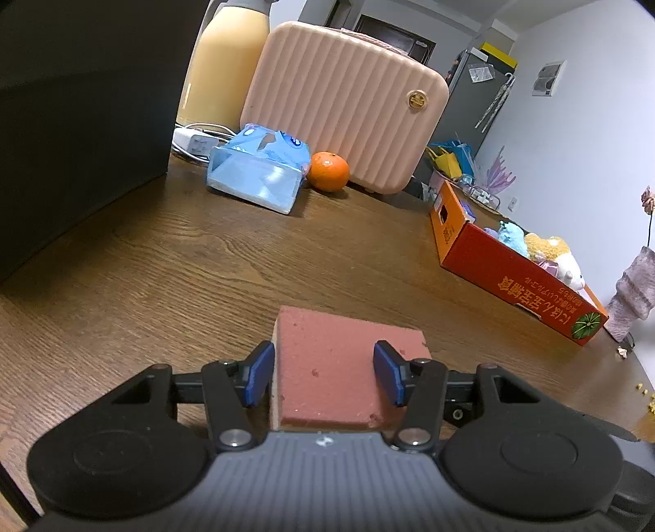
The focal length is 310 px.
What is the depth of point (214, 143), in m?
0.370
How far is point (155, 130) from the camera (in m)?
0.256
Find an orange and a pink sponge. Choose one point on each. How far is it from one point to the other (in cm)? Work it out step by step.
Orange: at (328, 172), depth ≈ 40.7 cm
Pink sponge: at (332, 352), depth ≈ 15.0 cm
Gap across the image ≈ 17.8 cm
Depth gap = 40.7 − 15.0 = 25.7 cm
Total distance = √(gap across the image² + depth gap²) = √(17.8² + 25.7²) = 31.3 cm
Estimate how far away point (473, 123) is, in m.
2.472
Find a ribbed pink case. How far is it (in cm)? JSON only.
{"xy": [348, 107], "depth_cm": 41.7}
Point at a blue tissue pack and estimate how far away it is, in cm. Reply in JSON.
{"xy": [258, 172], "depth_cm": 30.6}
